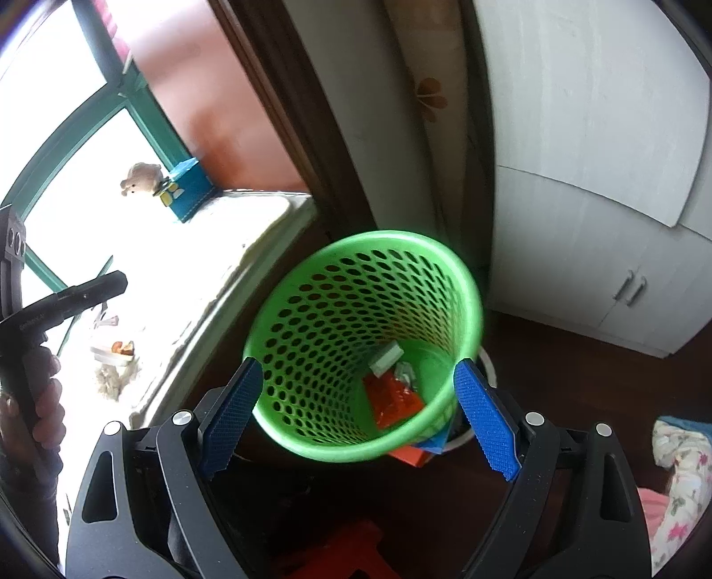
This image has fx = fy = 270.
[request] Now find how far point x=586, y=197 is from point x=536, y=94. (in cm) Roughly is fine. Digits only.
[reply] 19
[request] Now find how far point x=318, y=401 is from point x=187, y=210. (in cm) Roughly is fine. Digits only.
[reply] 47
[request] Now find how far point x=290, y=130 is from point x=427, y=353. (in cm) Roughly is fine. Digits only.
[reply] 41
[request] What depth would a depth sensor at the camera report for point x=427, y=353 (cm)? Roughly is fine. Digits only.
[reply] 47
